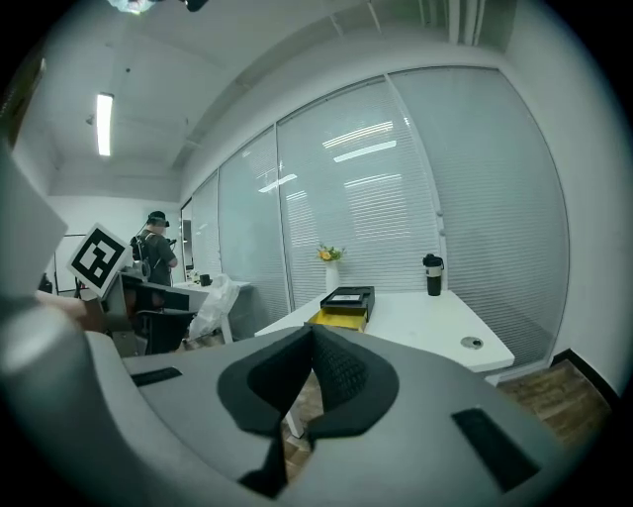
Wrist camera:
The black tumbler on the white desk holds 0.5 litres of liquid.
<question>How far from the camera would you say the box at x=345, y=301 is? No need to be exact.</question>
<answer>about 24 inches</answer>
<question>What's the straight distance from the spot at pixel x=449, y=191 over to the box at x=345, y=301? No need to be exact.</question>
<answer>about 33 inches</answer>
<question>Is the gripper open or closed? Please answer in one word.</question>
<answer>Open</answer>
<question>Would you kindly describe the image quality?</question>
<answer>Wide fisheye view, dark corners, slightly soft</answer>
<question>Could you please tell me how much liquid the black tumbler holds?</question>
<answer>The black tumbler holds 0.5 litres of liquid.</answer>
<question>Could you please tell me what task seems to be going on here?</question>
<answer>Possibly handling items on a desk</answer>
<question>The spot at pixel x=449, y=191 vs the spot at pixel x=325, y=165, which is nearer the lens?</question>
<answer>the spot at pixel x=449, y=191</answer>
